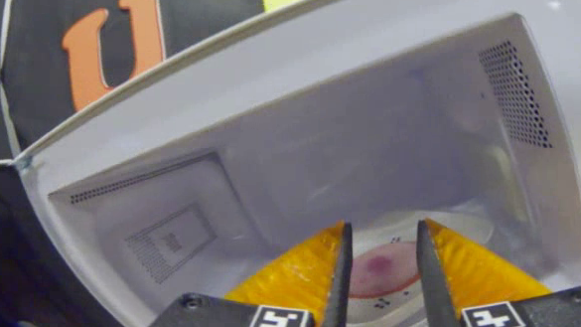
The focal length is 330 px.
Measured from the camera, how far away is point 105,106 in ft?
0.438

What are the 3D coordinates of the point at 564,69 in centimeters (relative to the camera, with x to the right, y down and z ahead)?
(10.0, -3.5, 8.0)

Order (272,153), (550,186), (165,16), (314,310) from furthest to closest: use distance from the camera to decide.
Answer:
(165,16)
(272,153)
(550,186)
(314,310)

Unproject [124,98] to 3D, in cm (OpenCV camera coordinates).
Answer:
(-7.8, -2.8, 13.0)

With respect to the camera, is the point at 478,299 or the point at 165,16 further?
the point at 165,16

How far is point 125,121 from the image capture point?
0.436 ft

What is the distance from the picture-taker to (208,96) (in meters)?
0.118

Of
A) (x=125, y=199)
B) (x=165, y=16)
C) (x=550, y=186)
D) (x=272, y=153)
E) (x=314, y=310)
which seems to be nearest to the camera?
(x=314, y=310)

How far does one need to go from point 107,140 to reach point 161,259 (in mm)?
178

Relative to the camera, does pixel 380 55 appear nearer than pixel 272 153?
Yes

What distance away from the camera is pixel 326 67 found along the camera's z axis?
10.4cm

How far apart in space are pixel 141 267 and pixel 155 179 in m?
0.102

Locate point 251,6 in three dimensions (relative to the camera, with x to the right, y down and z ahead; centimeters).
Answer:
(-7.8, -28.7, 46.9)

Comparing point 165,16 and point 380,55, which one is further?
point 165,16

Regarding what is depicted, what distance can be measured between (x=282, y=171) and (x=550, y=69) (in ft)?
1.085

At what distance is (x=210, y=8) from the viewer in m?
0.487

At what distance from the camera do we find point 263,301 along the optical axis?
95 mm

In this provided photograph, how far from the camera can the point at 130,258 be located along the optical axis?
0.784 ft

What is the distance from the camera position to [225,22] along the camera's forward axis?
0.486 metres

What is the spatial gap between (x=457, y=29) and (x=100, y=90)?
2.153 ft

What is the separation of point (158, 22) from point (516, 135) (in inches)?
23.67

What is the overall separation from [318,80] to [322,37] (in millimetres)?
17

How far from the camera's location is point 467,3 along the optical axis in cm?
8.4
